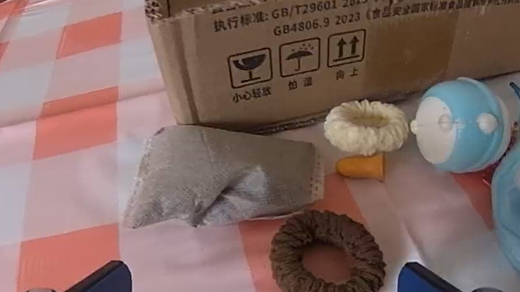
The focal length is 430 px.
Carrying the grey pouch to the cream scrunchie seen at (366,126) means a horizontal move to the right in the frame.
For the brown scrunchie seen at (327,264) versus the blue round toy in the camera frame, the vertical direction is down.
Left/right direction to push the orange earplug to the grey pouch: left.
